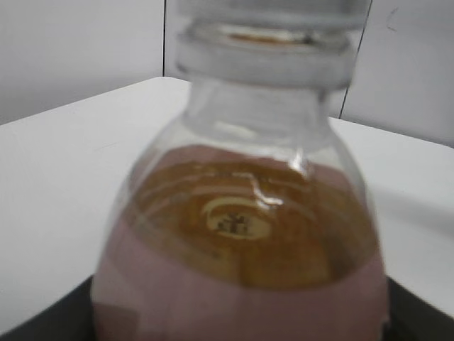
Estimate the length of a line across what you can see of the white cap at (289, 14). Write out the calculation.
Real size ≈ 33.1 cm
Endpoints: (185, 14), (365, 14)
Size in the image = 365 − 185 = 180 px
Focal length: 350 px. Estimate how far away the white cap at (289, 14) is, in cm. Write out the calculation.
Depth = focal length × real size / size in the image = 350 × 33.1 / 180 = 64.4 cm
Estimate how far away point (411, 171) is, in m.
0.474
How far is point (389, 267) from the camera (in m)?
0.305
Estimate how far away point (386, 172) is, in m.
0.462
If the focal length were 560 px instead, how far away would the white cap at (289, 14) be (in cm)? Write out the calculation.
Depth = focal length × real size / size in the image = 560 × 33.1 / 180 = 103.0 cm
